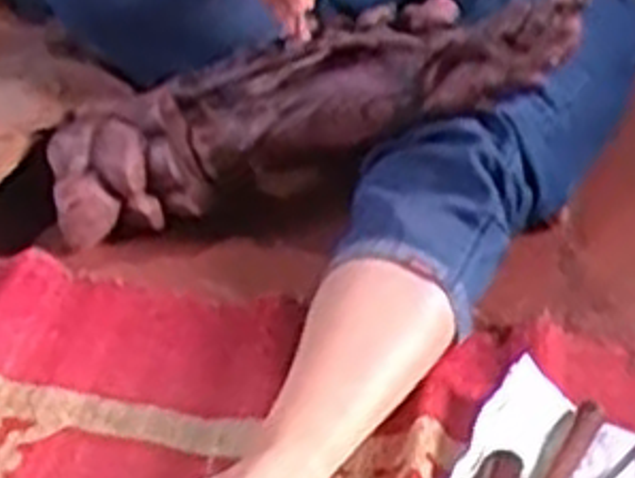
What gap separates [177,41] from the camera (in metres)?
1.145

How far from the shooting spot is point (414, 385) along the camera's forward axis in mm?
917

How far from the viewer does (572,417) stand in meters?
0.907

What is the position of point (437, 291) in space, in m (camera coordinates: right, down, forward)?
(0.083, 0.036, 0.936)

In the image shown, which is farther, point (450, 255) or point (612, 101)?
point (612, 101)

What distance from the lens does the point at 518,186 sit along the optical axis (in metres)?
1.002

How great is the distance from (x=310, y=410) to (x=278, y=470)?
0.071 meters

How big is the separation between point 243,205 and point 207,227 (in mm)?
34

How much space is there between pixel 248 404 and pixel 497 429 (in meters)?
0.168

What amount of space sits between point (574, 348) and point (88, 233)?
37.8 centimetres

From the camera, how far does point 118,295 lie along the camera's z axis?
3.428 ft

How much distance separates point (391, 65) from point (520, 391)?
0.255m

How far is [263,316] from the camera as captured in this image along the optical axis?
0.979 meters

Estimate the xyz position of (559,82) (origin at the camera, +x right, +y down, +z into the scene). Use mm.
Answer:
(184, -119, 1035)

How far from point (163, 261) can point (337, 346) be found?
235 mm

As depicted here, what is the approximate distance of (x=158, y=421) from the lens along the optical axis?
91.3cm

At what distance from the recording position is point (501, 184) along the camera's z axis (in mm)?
974

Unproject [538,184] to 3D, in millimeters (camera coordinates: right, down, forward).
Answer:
(167, -41, 1026)

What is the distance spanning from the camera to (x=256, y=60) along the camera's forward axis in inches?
40.61
